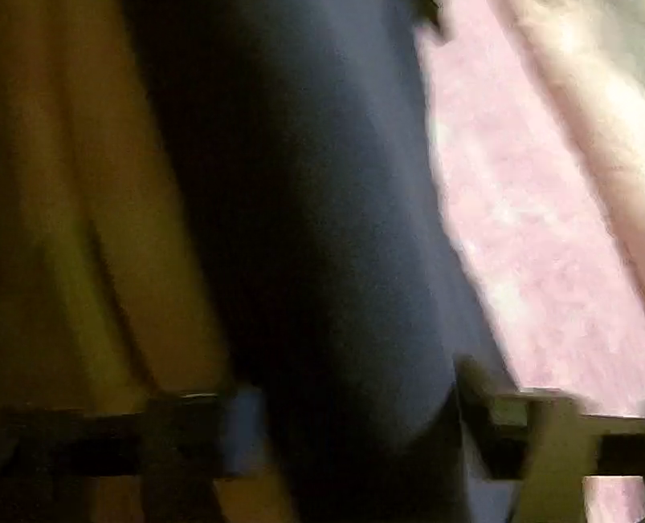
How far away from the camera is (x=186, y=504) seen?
0.067 metres

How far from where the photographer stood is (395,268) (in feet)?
0.389

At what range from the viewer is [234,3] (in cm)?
12.3

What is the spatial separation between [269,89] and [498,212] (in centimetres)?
39.8

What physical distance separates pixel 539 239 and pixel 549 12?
0.734 meters

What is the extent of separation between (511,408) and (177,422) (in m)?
0.055

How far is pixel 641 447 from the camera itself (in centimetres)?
7.9

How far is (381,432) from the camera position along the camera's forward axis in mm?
101

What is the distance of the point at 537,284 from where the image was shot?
49.0cm

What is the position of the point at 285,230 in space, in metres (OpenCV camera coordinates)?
(-0.007, -0.006, 0.115)

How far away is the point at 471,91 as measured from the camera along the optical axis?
58.9cm

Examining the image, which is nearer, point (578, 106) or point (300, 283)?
point (300, 283)

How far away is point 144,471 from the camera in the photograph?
0.074 meters

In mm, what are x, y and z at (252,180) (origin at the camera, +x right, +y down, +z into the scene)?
(-13, -15, 114)

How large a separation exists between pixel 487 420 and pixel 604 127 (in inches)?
42.41

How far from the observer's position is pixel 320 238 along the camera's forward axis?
116 mm

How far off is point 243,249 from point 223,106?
0.098 ft

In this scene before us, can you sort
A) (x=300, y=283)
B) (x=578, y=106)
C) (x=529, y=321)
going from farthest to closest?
(x=578, y=106)
(x=529, y=321)
(x=300, y=283)

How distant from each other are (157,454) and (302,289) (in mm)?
48

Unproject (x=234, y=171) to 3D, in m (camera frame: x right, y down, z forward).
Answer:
(-0.017, -0.017, 0.114)

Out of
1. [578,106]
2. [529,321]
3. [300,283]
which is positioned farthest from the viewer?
[578,106]
